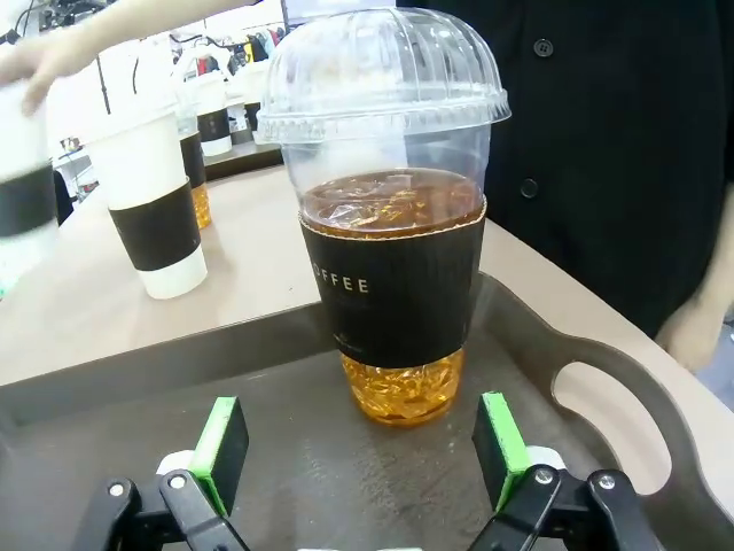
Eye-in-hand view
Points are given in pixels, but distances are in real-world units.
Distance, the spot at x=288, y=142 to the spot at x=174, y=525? 4.6in
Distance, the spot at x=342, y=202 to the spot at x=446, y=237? 1.4in
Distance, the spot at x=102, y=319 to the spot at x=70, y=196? 95.2in
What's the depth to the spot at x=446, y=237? 5.4in
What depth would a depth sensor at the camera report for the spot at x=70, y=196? 80.8in
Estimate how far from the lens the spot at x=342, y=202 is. 5.3in
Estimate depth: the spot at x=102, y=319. 12.7in
